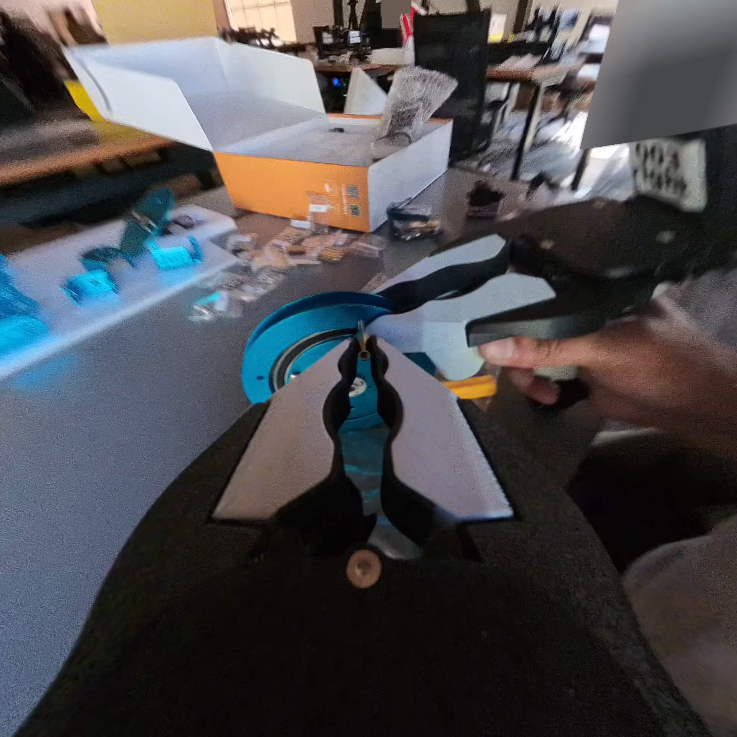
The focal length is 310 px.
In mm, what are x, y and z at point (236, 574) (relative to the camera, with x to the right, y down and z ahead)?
(-22, 34, 51)

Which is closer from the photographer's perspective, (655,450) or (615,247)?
(615,247)

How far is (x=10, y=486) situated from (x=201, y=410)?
0.138 meters

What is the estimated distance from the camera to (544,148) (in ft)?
10.928

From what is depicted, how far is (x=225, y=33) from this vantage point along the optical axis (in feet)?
14.129

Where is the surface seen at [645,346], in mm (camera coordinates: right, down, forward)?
(130, -10, 145)

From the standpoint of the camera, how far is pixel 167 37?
36.59 inches

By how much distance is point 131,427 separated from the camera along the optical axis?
0.846ft

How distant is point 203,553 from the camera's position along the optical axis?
5.7 cm

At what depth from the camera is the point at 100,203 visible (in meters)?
1.307

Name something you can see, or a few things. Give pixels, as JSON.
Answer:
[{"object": "small brass standoff", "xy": [363, 351]}]

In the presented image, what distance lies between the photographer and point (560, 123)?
3691mm

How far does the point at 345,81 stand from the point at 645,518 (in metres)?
4.495

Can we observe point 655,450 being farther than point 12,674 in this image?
Yes

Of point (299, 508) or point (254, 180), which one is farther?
point (254, 180)

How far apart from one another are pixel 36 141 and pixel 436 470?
1628 mm

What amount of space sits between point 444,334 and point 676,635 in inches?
9.25

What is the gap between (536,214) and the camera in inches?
6.82
